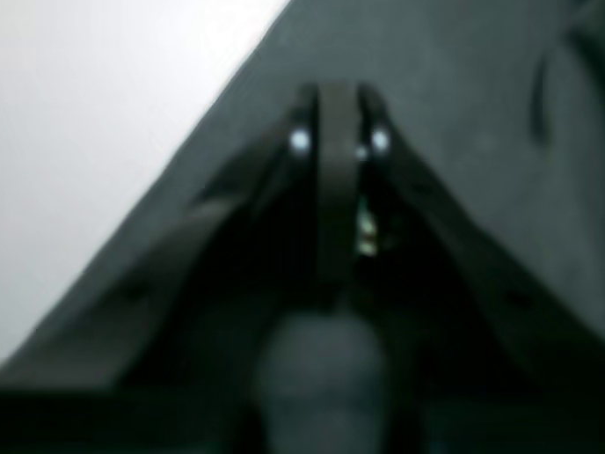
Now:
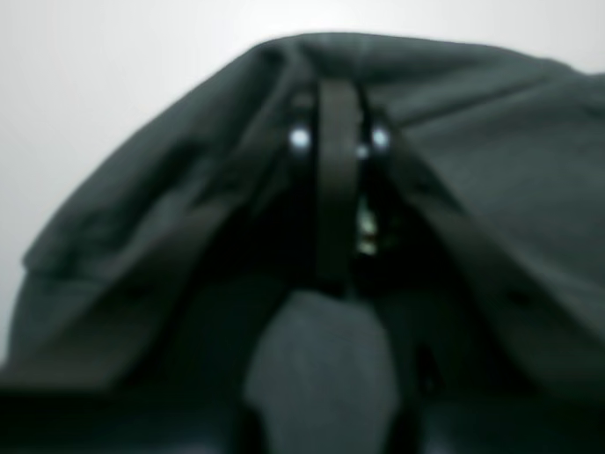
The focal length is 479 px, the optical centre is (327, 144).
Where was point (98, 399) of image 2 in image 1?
on the gripper
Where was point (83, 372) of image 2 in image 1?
on the gripper
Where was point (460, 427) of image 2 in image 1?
on the gripper
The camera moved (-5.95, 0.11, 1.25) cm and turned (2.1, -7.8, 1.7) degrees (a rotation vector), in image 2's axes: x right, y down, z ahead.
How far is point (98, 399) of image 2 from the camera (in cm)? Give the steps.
In image 1: it moves with the camera, so can't triangulate
Depth by eye ~ 3.9 cm
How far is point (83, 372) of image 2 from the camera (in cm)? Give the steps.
In image 1: it moves with the camera, so can't triangulate
Depth by eye ~ 4.9 cm
